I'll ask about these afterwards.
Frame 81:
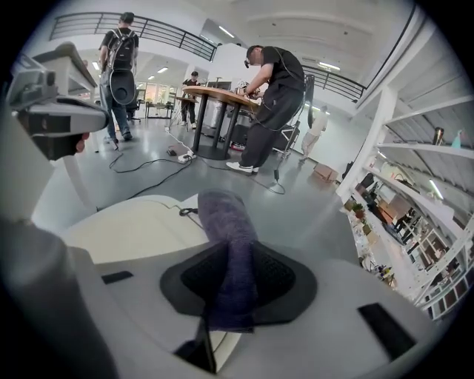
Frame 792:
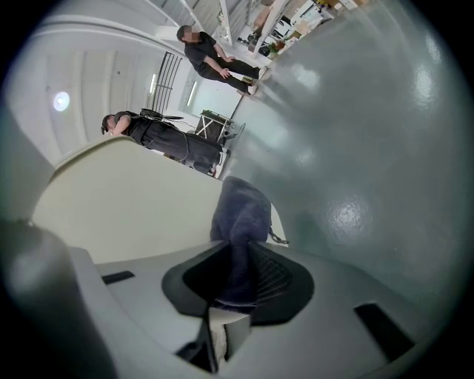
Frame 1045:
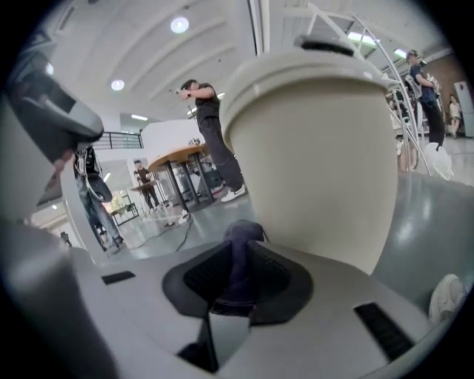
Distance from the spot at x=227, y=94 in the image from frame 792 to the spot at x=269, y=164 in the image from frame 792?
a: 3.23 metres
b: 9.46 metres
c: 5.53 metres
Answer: c
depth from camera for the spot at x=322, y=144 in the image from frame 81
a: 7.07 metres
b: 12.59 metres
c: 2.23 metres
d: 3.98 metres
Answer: d
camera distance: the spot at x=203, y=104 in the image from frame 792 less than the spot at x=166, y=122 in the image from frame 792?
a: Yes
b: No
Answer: b
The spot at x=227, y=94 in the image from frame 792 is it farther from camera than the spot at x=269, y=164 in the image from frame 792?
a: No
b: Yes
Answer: b
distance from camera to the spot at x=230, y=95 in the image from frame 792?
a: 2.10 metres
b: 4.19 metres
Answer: b
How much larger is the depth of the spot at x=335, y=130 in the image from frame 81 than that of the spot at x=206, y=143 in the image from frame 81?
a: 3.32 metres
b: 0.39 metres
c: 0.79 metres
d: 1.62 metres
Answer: d
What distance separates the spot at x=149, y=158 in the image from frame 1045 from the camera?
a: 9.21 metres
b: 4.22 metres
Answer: b
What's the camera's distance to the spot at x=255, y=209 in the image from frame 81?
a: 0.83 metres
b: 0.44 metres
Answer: a
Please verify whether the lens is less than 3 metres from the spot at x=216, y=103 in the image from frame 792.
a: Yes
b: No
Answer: b
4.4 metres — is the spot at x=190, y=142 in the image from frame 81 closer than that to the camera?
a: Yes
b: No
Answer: a
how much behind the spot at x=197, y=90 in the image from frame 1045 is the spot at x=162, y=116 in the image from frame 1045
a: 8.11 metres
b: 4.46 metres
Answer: b
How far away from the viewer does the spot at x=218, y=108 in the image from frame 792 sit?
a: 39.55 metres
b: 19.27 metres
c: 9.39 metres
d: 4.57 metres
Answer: d
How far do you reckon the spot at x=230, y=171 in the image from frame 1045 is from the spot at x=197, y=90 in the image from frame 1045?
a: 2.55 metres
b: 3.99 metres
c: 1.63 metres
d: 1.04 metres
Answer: d
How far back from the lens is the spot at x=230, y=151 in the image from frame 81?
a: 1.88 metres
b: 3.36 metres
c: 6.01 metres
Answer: a
